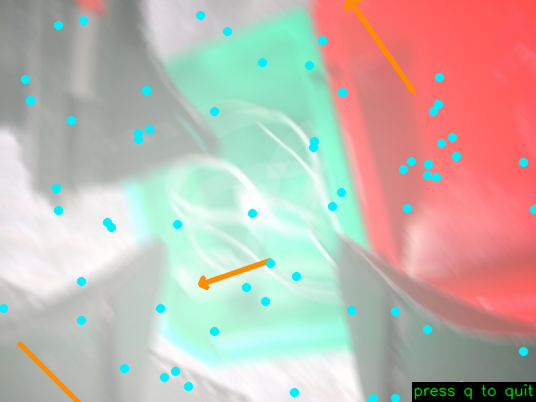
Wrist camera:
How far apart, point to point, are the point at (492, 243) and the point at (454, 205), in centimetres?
Roughly 3.0 cm.
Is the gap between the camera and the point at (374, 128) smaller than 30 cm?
Yes.
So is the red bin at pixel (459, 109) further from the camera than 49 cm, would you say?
No.
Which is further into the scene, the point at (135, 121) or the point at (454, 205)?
The point at (454, 205).
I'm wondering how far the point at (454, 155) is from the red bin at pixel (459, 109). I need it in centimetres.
Roughly 2.8 cm.
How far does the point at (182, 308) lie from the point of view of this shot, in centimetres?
Roughly 22.3 cm.
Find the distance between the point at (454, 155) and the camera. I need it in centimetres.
Roughly 23.8 cm.
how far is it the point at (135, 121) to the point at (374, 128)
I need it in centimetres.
Roughly 14.6 cm.
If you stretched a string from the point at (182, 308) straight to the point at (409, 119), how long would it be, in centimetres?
Roughly 17.6 cm.
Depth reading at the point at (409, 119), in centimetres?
Roughly 24.4 cm.
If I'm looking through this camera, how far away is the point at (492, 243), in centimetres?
Roughly 23.4 cm.
